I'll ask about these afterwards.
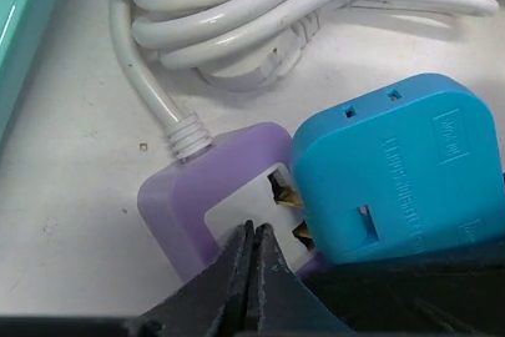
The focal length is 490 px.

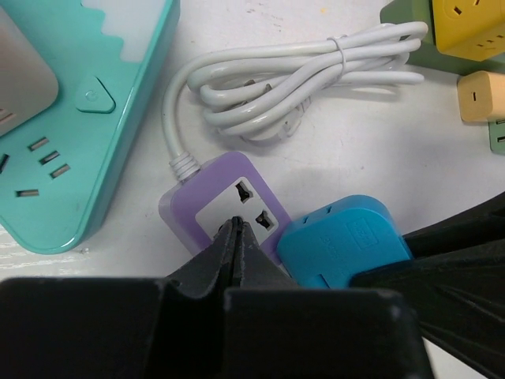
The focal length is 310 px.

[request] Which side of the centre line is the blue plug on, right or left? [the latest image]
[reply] right
